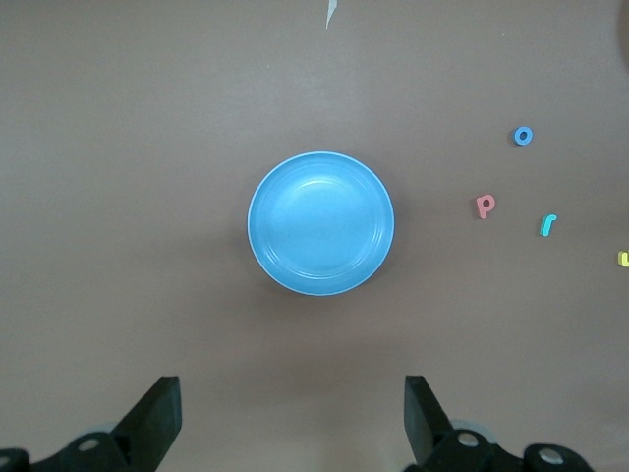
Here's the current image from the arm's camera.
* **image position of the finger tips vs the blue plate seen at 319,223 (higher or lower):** lower
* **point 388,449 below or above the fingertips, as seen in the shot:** below
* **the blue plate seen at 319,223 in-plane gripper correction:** 13 mm to the right and 53 mm up
